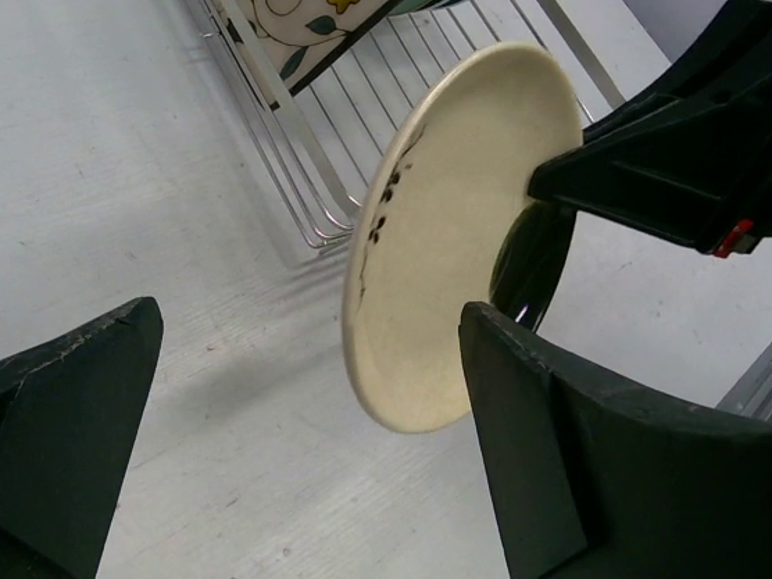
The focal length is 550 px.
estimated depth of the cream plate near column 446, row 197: 214 millimetres
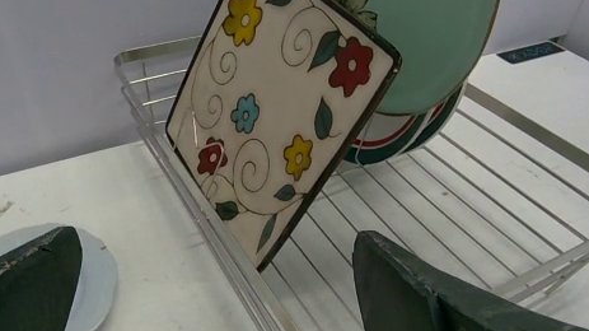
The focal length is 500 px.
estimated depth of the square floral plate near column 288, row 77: 397 millimetres
